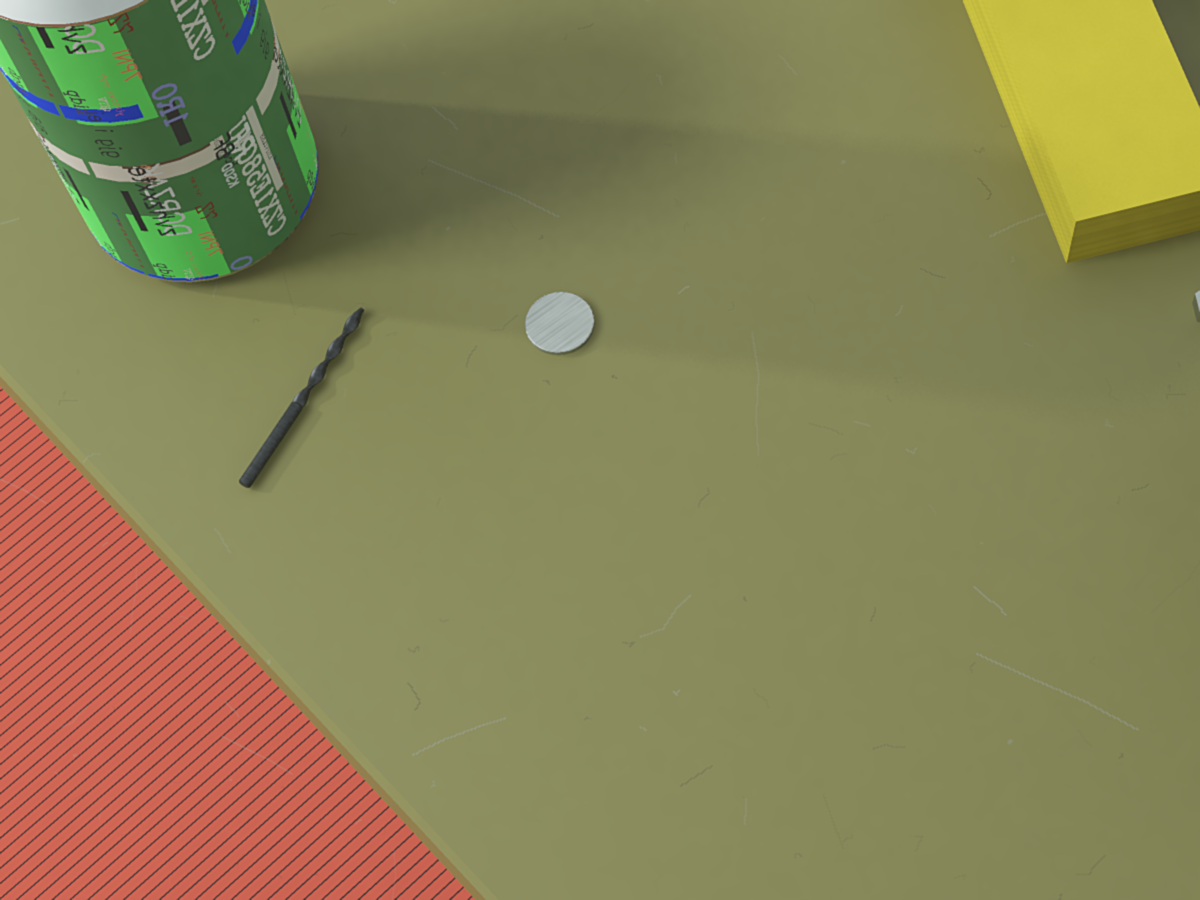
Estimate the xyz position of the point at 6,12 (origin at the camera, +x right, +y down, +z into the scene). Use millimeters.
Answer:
(-132, -98, 482)

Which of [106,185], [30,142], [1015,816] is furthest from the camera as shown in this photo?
[30,142]

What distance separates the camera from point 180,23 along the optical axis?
49.5 centimetres

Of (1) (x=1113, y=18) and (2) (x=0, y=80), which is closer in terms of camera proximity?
(1) (x=1113, y=18)

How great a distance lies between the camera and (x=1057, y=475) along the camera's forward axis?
54.2cm

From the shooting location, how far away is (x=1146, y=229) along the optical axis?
56.2 cm

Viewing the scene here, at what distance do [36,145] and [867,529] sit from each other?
26.0 cm

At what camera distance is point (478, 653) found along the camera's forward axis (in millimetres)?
534

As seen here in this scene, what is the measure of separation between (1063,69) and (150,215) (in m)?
0.241

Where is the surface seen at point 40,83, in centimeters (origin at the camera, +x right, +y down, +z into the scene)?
(-13.1, -8.6, 50.6)

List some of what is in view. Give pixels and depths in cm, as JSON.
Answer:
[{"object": "coin", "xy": [559, 323], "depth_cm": 57.0}]

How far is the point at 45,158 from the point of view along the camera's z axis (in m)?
0.609

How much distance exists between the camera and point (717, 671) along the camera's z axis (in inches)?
20.75

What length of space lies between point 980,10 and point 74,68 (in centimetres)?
24.6

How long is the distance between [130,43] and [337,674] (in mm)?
160

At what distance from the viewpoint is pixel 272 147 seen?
0.556 metres

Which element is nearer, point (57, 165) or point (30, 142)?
point (57, 165)

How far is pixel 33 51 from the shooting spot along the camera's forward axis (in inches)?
19.39
